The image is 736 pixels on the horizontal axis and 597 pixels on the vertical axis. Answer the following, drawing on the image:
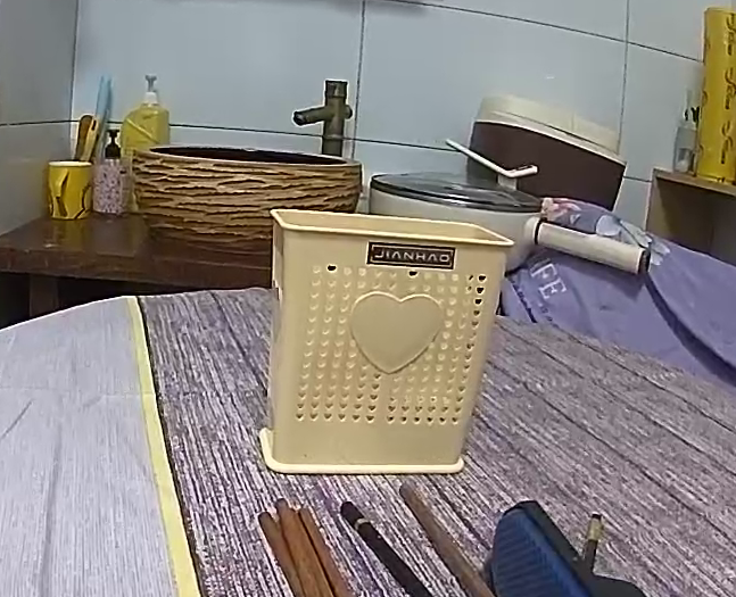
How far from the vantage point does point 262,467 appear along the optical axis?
430 mm

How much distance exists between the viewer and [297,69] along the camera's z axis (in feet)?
4.504

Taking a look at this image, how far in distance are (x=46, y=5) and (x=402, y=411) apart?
1.083 meters

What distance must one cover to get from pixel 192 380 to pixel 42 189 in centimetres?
84.5

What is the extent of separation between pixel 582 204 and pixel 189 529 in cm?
102.5

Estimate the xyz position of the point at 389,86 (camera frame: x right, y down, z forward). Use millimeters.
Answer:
(56, -432, 1403)

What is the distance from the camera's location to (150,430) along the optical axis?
1.488 ft

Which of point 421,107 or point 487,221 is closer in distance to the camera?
point 487,221

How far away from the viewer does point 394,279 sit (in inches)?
16.16

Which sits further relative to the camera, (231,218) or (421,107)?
(421,107)

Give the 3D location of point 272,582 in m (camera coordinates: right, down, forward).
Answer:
(-0.042, 0.138, 0.319)

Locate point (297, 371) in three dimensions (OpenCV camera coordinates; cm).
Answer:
(-4.2, 4.3, 41.6)

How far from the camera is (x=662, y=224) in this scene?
151.4cm

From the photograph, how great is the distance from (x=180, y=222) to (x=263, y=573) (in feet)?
2.575

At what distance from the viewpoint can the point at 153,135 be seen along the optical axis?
130.4 cm

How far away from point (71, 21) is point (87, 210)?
0.411 metres

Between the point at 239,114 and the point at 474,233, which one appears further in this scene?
the point at 239,114

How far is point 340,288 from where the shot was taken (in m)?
0.405

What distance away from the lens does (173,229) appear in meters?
1.048

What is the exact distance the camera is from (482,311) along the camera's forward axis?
430 mm

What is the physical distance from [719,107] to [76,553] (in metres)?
1.431

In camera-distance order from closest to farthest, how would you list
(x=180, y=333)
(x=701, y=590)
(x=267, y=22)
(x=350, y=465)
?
(x=701, y=590)
(x=350, y=465)
(x=180, y=333)
(x=267, y=22)

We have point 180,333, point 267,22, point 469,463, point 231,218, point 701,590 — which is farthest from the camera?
point 267,22
